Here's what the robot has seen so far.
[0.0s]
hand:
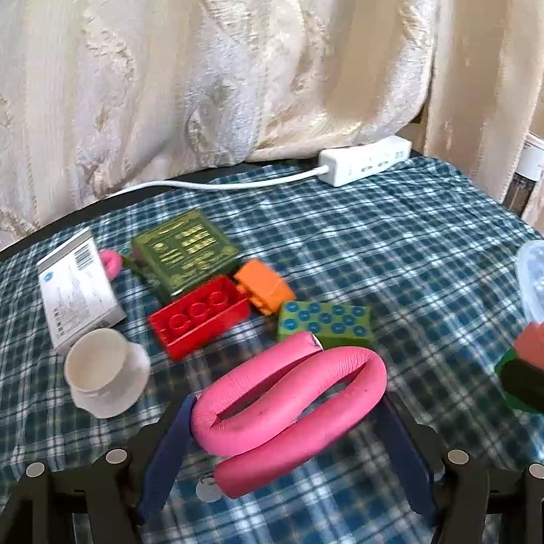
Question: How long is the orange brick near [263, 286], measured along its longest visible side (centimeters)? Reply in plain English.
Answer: Probably 3.9cm.

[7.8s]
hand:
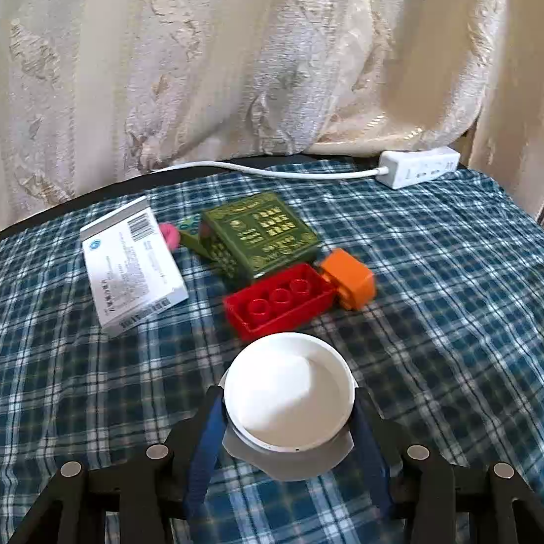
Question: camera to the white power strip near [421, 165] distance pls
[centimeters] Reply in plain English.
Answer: About 34.7cm from the camera.

